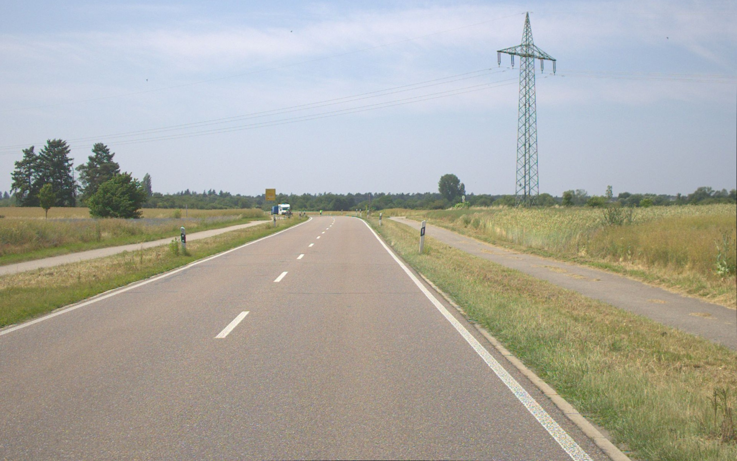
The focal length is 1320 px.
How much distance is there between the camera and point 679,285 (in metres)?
29.8

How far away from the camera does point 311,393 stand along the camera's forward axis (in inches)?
419

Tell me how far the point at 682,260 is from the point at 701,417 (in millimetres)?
28325

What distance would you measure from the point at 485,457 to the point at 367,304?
12.2 meters

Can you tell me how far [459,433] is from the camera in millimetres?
8916

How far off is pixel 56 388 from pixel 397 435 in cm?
347

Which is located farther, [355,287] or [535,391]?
[355,287]

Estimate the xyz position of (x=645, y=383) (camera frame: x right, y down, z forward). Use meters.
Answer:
(2.24, 1.26, 10.58)

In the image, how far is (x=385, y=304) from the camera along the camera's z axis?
20319mm

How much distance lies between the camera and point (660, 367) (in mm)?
13064

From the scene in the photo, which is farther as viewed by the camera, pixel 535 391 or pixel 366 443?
pixel 535 391

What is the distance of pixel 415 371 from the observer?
40.0 feet

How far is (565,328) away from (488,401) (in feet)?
17.7

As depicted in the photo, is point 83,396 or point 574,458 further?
point 83,396

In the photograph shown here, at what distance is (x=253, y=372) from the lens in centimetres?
1200

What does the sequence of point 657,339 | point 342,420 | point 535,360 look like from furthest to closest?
point 657,339 → point 535,360 → point 342,420

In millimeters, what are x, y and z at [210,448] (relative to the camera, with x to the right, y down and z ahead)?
(-971, 1386, 8229)

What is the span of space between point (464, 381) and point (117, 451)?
4172 mm

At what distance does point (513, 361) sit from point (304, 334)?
342 centimetres

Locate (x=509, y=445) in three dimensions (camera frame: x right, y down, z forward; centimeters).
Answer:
(93, 140, 847)

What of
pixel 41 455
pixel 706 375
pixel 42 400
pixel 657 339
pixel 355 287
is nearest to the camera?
pixel 41 455

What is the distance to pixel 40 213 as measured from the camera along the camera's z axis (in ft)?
180

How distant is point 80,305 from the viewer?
20.2 m
